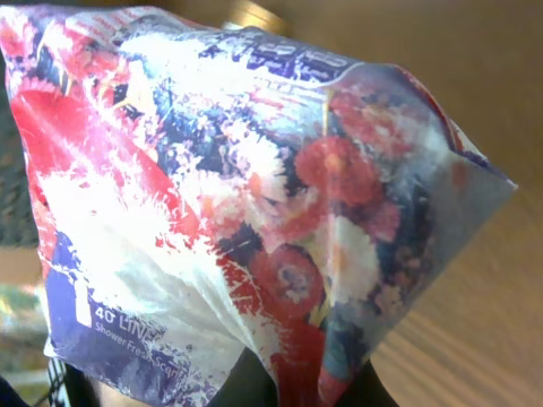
### Please tell me the depth of the surface at column 388, row 356 as seen from the camera. Measure in centimeters. Digits only.
22.8

### Work out how far the surface at column 265, row 199 is from the camera's viewpoint. Measure in centimeters. Digits only.
7.5

### Any idea how far the surface at column 388, row 356 is from the surface at column 162, row 254? Measure in centimeters. Digits only.
18.9

### distance from camera to the surface at column 322, row 336? Measure in centimeters. Digits only.
6.9

### From this vantage point, how far off is the surface at column 380, row 211? Measure in centimeters. Digits only.
7.1

### Determine whether the surface at column 539, row 217 is positioned farther from the camera than the surface at column 162, row 254.
Yes

### What's the camera's distance to the surface at column 417, row 156? Measure in centimeters. Digits only.
7.3

